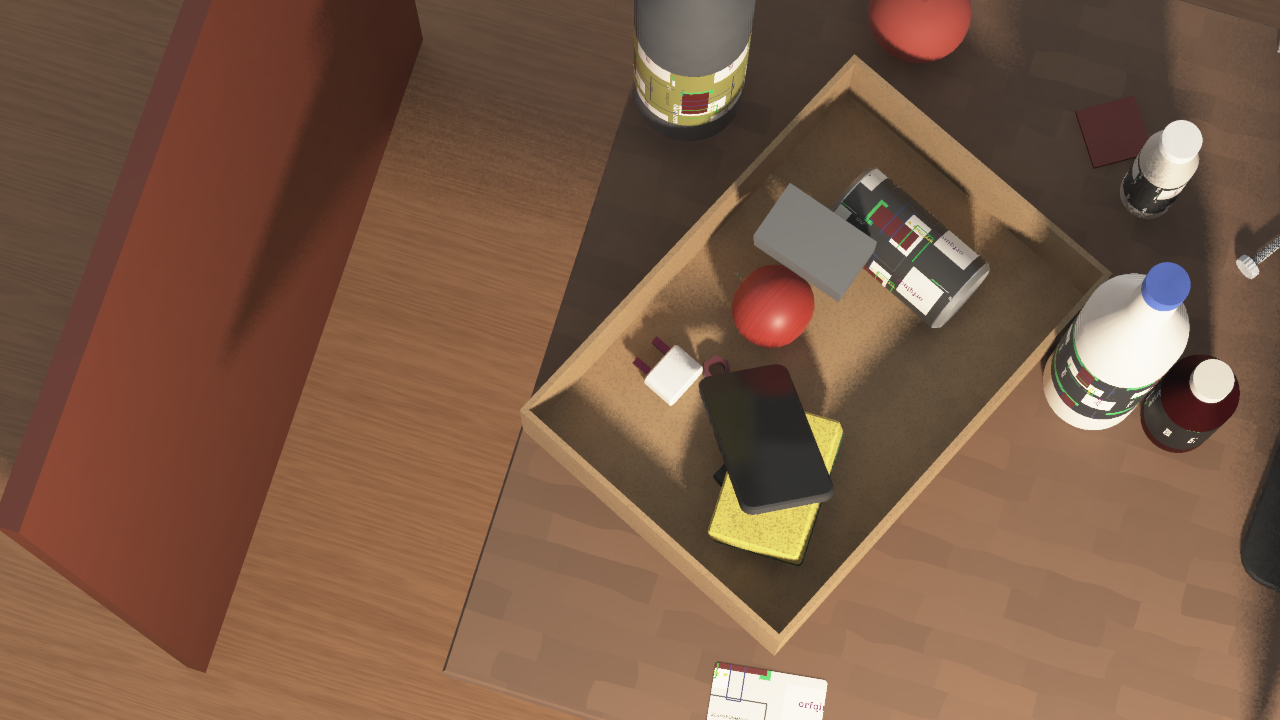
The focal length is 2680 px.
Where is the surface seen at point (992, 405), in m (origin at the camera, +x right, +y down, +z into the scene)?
(0.264, 0.034, 2.005)

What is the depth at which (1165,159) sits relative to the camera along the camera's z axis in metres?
2.00

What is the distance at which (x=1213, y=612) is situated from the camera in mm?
2046

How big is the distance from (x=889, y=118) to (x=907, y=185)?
5.5 centimetres

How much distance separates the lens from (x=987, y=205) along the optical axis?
82.70 inches

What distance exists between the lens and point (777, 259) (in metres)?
2.04

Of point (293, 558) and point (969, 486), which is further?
point (293, 558)

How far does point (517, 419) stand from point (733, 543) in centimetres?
78.9

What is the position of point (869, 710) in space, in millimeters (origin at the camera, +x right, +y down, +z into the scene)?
(174, 265, 2027)

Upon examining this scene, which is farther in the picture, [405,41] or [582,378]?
[405,41]

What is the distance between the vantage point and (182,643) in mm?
2557

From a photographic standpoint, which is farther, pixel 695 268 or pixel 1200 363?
pixel 695 268

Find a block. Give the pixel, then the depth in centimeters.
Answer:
(814,242), 199.3 centimeters

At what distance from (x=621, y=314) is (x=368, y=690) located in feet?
2.69

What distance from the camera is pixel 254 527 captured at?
2745 mm

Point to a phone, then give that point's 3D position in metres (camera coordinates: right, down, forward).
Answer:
(765, 439), at (0.093, 0.059, 1.992)

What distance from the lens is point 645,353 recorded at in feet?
6.84

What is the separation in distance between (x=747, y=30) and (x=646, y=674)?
1.612 feet

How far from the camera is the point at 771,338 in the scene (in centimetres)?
204.1
